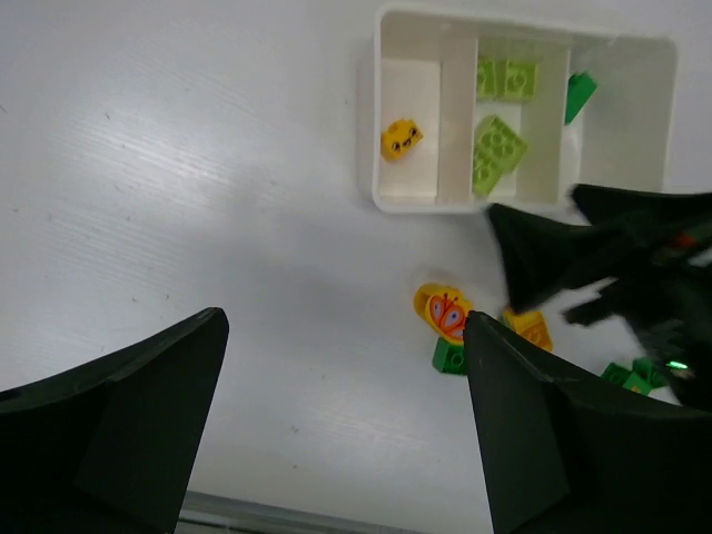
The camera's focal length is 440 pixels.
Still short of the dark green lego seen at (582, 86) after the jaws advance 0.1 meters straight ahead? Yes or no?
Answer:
yes
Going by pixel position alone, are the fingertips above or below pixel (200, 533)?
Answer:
above
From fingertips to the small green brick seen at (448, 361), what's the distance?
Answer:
about 0.31 meters
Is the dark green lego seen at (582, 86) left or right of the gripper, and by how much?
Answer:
0.22 meters to the right
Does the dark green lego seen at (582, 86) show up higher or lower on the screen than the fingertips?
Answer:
higher
